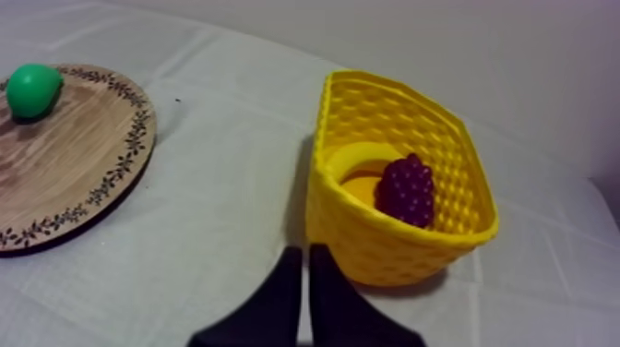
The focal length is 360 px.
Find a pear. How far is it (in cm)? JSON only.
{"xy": [33, 90], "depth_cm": 30.2}
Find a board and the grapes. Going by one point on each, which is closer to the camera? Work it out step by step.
Board: at (64, 166), depth ~ 29.8 cm
Grapes: at (407, 189), depth ~ 37.3 cm
Compare the depths: 29.8 < 37.3
Closer to the camera: board
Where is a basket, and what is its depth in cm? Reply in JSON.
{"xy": [387, 245], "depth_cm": 26.2}
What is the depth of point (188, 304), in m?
0.258
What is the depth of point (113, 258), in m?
0.260
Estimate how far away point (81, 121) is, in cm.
35.0
